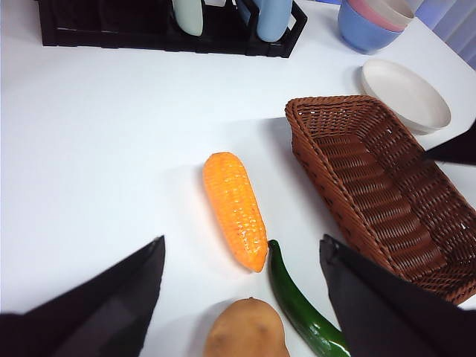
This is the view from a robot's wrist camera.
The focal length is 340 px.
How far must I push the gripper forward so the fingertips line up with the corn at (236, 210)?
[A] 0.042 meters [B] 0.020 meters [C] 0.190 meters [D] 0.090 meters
[C] 0.190 meters
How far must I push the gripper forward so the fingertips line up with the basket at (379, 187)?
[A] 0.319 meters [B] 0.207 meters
[A] 0.319 meters
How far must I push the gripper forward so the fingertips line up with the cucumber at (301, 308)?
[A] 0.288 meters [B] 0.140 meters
[B] 0.140 meters
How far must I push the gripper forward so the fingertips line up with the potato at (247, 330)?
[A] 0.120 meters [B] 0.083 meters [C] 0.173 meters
[B] 0.083 meters
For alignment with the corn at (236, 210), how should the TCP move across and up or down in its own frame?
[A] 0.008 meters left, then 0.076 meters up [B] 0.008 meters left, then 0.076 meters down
[B] 0.008 meters left, then 0.076 meters down
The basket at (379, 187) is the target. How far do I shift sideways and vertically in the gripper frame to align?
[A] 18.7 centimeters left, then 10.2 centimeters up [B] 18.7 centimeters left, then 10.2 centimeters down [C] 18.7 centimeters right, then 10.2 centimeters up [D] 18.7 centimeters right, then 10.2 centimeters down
[D] 18.7 centimeters right, then 10.2 centimeters down
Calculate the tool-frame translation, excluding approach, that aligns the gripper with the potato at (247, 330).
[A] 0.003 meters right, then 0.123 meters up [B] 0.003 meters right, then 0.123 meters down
[B] 0.003 meters right, then 0.123 meters down
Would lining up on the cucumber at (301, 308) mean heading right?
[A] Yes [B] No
[A] Yes
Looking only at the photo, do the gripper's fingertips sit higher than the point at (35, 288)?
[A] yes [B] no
[A] yes
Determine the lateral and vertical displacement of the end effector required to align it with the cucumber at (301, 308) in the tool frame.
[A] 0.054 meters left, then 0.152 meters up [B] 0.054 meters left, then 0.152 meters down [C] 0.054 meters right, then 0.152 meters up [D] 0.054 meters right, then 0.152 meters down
[D] 0.054 meters right, then 0.152 meters down
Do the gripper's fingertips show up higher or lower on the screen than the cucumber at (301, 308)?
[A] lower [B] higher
[B] higher
